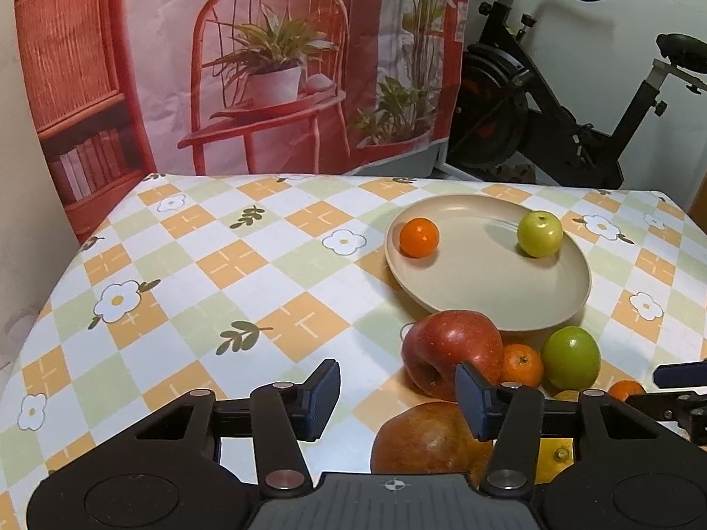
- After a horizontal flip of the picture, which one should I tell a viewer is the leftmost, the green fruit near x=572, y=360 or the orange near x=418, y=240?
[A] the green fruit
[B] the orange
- [A] the green fruit
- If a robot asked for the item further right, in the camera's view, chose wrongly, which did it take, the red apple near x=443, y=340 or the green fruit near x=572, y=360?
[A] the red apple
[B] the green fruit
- [A] the red apple
